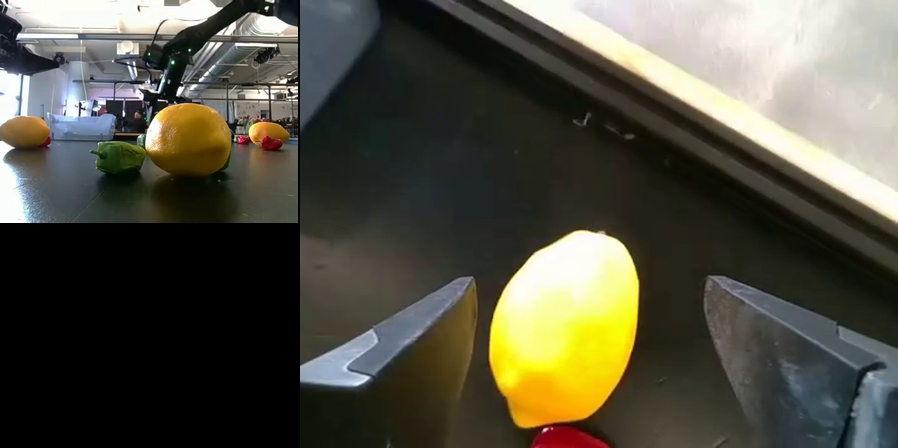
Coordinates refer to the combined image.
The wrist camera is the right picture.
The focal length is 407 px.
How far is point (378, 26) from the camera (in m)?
0.194
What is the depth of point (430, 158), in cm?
18.2
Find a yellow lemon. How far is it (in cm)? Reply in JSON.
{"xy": [565, 326], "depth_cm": 12.1}
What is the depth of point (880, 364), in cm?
6.2
